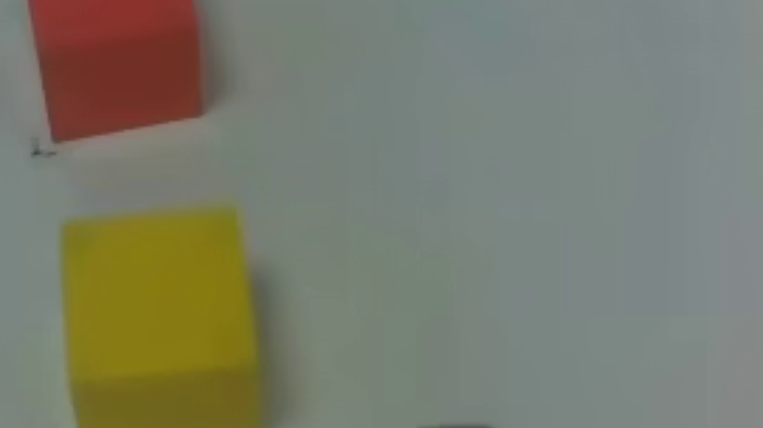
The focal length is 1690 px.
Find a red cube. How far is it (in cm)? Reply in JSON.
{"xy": [108, 15], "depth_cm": 41.3}
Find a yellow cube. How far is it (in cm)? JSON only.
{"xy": [161, 330], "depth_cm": 35.9}
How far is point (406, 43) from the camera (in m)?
0.45
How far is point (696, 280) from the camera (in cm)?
39.7
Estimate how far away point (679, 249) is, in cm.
40.3
